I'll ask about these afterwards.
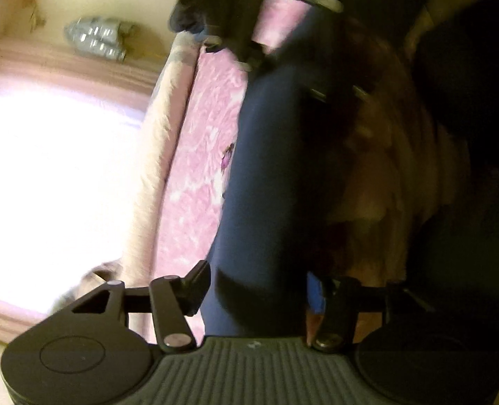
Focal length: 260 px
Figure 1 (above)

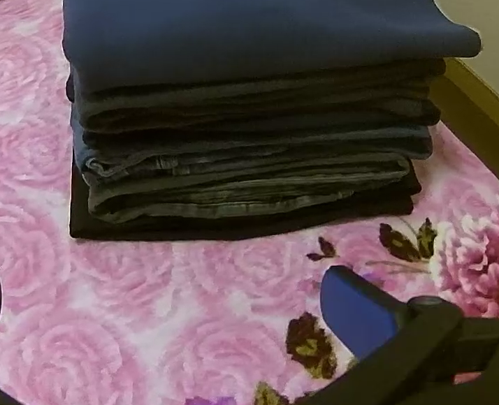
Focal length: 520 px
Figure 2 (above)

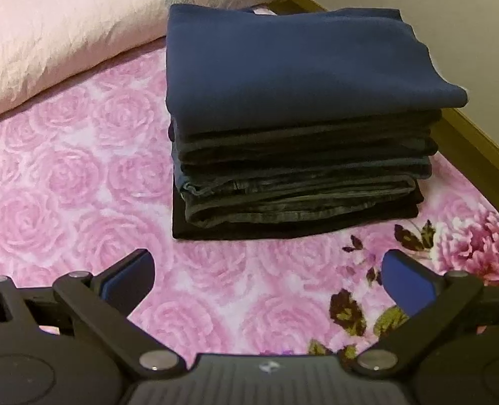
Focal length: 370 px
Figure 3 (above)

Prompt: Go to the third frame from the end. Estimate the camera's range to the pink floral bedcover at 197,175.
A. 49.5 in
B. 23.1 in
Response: B. 23.1 in

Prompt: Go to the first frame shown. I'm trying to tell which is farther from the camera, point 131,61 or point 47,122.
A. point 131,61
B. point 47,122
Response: A. point 131,61

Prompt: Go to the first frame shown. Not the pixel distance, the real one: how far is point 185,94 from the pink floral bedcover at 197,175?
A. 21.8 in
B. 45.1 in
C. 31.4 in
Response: A. 21.8 in

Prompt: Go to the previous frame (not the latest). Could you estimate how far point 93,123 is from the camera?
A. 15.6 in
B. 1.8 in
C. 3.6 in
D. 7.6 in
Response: A. 15.6 in

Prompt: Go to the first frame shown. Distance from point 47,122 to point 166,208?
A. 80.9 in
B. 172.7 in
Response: A. 80.9 in

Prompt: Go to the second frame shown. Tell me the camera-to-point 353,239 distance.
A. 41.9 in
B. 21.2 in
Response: B. 21.2 in

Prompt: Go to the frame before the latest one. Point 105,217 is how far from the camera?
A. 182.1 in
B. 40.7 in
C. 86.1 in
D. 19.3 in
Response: D. 19.3 in

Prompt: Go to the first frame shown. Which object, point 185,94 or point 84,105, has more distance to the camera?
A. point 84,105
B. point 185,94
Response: A. point 84,105

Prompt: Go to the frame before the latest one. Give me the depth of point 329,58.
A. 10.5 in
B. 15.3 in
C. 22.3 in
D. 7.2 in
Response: B. 15.3 in

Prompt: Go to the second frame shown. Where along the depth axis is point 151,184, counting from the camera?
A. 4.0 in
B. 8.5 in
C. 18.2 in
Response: C. 18.2 in

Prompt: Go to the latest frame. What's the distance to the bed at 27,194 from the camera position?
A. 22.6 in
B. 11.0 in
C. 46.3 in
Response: A. 22.6 in

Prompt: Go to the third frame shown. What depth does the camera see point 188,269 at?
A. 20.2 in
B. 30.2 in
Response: A. 20.2 in

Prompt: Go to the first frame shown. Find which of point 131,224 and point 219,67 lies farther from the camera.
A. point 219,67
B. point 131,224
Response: B. point 131,224

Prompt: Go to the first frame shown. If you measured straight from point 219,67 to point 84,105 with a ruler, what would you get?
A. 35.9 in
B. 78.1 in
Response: B. 78.1 in

